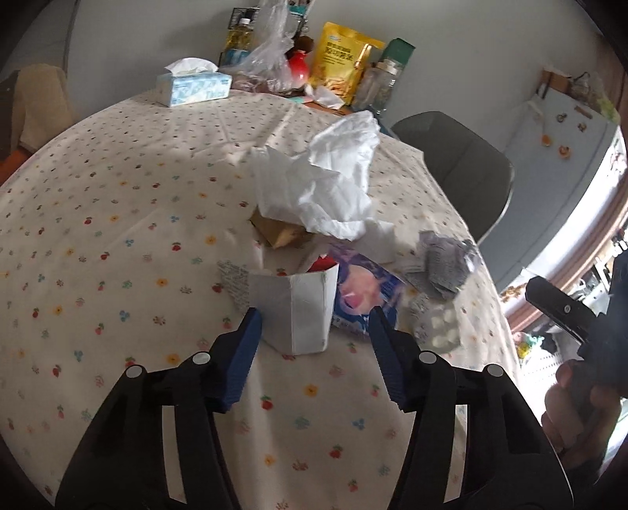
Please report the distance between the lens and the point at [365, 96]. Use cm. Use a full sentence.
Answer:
The point at [365, 96] appears at a camera distance of 68.8 cm.
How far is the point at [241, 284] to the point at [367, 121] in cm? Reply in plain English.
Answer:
Straight-line distance, the point at [241, 284] to the point at [367, 121]: 14.5 cm.
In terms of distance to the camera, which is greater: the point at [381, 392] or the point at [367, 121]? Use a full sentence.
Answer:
Comparing the point at [367, 121] and the point at [381, 392], the more distant object is the point at [367, 121].
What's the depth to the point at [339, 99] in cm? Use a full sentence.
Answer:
Relative to the camera, the point at [339, 99] sits at a depth of 66.2 cm.
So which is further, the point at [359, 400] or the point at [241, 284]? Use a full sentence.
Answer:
Of the two, the point at [359, 400] and the point at [241, 284], the farther is the point at [241, 284].
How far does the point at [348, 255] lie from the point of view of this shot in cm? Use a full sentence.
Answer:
The point at [348, 255] is at a depth of 17.0 cm.
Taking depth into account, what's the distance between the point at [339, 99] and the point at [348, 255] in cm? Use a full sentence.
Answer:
As the crow flies, the point at [339, 99] to the point at [348, 255] is 69.8 cm.
